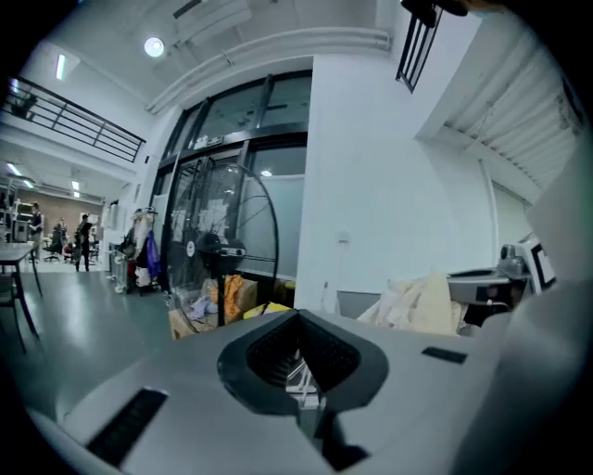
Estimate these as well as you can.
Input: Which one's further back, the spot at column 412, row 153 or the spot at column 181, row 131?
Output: spot at column 181, row 131
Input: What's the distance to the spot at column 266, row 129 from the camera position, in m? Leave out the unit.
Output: 1.62
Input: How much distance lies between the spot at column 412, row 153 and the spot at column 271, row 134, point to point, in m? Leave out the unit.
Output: 1.69
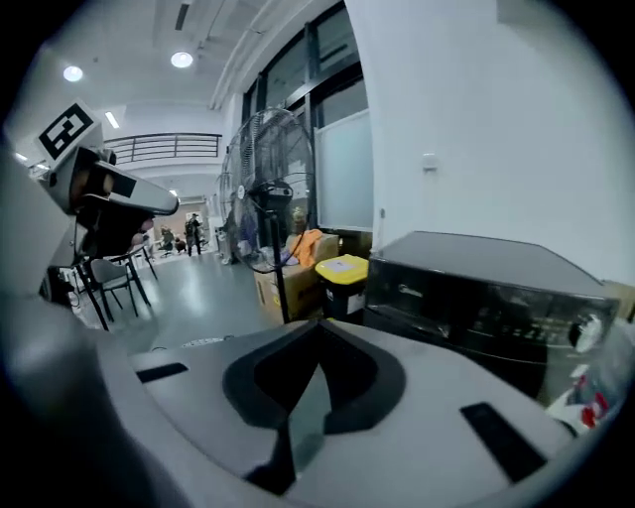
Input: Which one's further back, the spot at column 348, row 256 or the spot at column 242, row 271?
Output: spot at column 242, row 271
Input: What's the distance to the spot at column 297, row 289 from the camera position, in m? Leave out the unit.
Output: 1.19
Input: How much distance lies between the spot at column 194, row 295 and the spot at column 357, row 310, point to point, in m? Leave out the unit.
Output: 2.14
